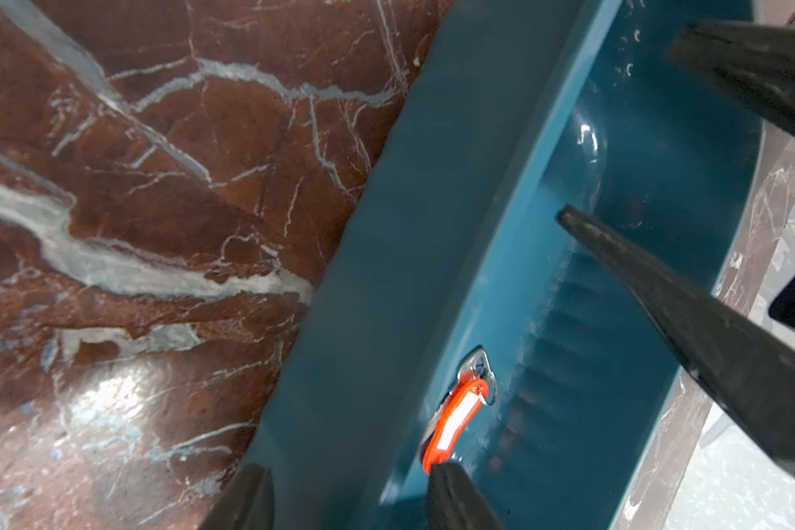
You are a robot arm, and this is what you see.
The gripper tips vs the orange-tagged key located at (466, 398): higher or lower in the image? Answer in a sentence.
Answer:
In the image, the gripper tips appear lower than the orange-tagged key located at (466, 398).
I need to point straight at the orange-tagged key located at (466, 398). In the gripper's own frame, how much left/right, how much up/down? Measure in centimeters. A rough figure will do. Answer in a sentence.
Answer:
In the gripper's frame, pointing the fingers straight at the orange-tagged key located at (466, 398) calls for a shift of 5 centimeters to the right and 6 centimeters down.
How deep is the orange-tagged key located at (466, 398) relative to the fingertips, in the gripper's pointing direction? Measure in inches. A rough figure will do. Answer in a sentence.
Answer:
For the fingertips to be even with the orange-tagged key located at (466, 398), the arm must advance 3 inches.
